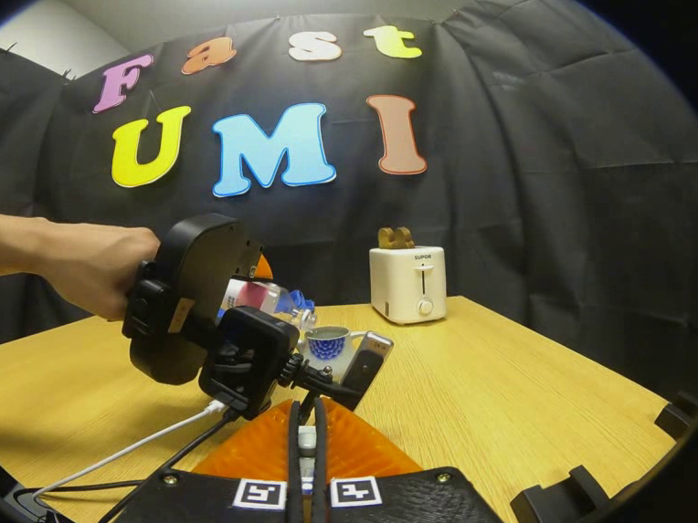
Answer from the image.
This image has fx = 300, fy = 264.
(1) How far back from the lens is pixel (479, 451) (centimeters)?
Solution: 17.3 cm
(2) What's farther from the viewpoint: the cream toaster at (408, 283) or the wooden table at (494, 396)?
Solution: the cream toaster
(3) Tell me which of pixel (438, 412) and the teapot at (329, 342) is more distant from the lens.
Solution: the teapot at (329, 342)
(4) please estimate depth for pixel (416, 68)
(in centimeters)
Solution: 82.1 cm
(5) Identify the one closer to the camera: pixel (457, 416) or pixel (185, 76).
Solution: pixel (457, 416)
(6) Of pixel (161, 229) and pixel (276, 460), which sits deeper in the scene?
Solution: pixel (161, 229)
